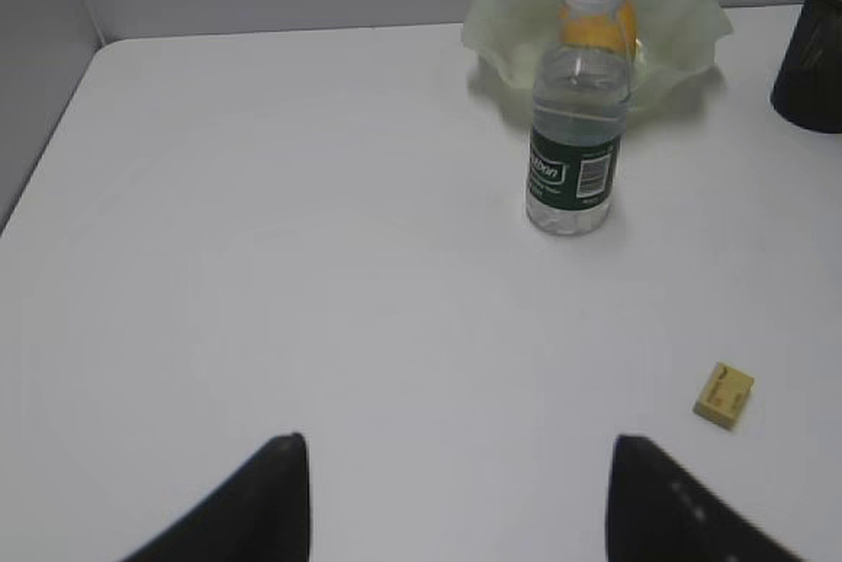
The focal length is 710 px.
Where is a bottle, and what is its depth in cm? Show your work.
Pixel: (574, 138)
Opposite edges: (533, 100), (627, 107)
Size in the image = √((627 - 533)² + (107 - 100)²) = 94 px
Physical size ≈ 5.6 cm
Depth = focal length · physical size / size in the image = 710 · 5.6 / 94 = 42.3 cm
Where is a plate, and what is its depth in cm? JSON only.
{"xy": [687, 32], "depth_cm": 60.7}
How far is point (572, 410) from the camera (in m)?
0.399
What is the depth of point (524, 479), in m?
0.372
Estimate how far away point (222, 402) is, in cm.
40.8
